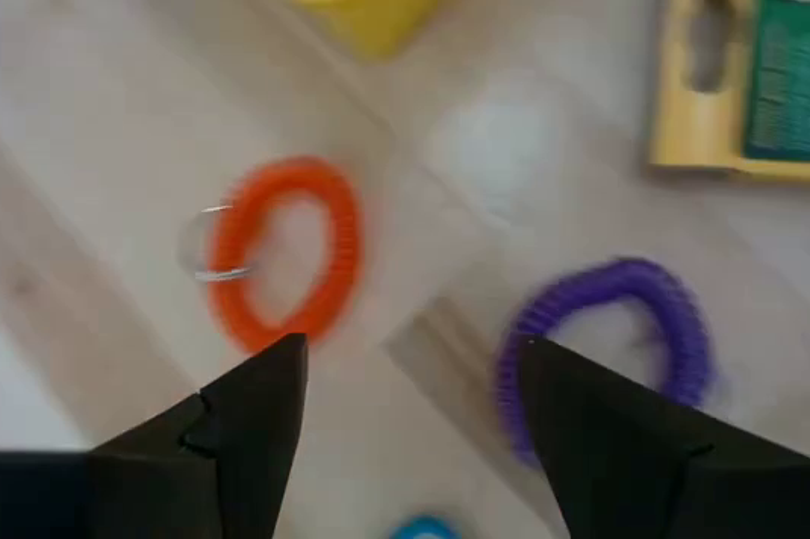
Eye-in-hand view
In the camera's picture, would you move the gripper up or down to point at the yellow basket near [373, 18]?
Answer:
In the picture, up.
Report the distance the yellow basket lies ahead of the fingertips along the gripper's heading.
Answer:
4.7cm ahead.
